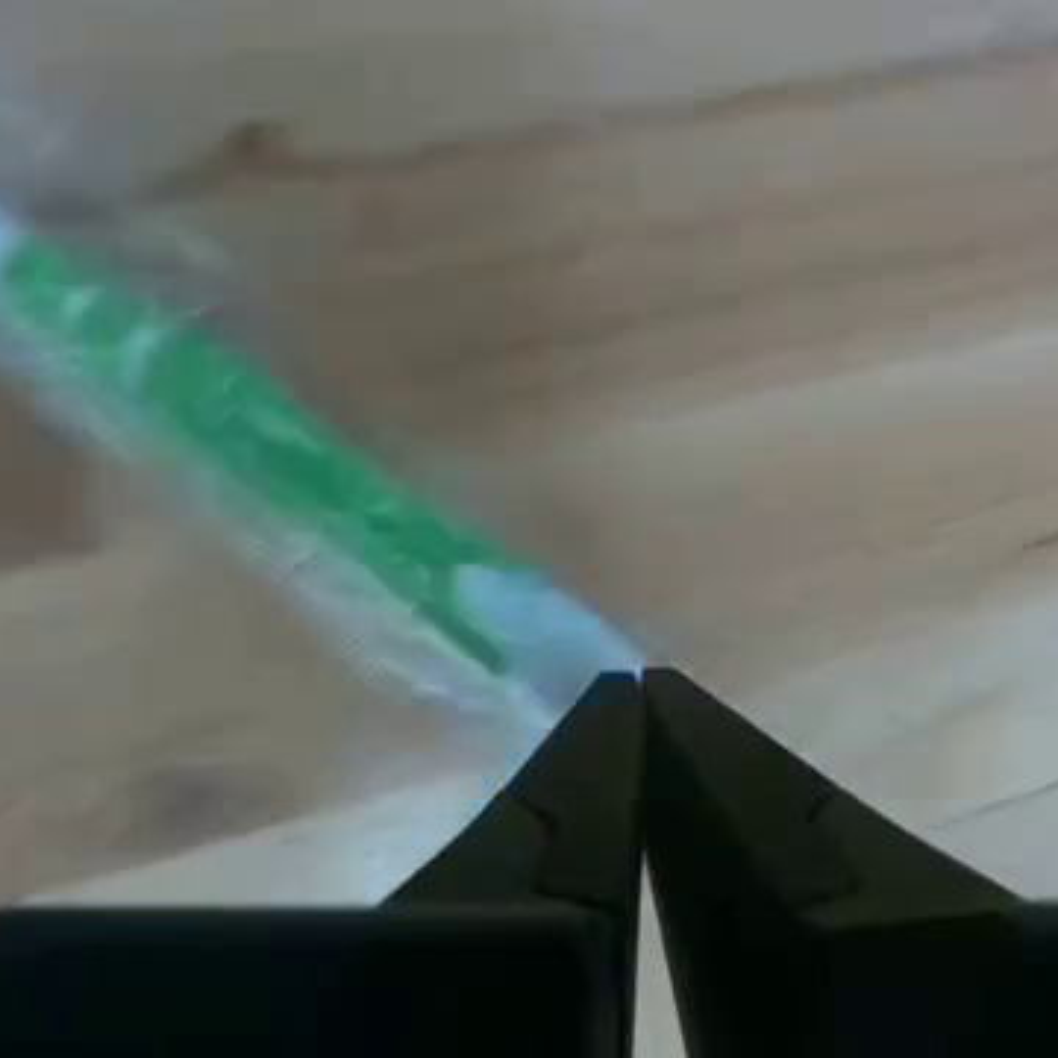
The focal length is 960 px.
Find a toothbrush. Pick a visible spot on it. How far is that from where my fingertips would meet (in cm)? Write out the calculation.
Where the fingertips would meet: pixel (647, 704), depth ~ 11.0 cm
Toothbrush: pixel (119, 348), depth ~ 8.6 cm
Ahead = object depth - fingertip depth = 8.6 - 11.0 = -2.4 cm
Right of the fingertips ~ -5.0 cm
Down from the fingertips ~ -3.6 cm
Distance = sqrt(ahead**2 + right**2 + down**2) = sqrt((-2.4)**2 + (-5.0)**2 + (-3.6)**2) = 6.6 cm
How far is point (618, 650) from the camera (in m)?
0.12
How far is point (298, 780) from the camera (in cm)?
11.5
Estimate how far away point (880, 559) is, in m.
0.13
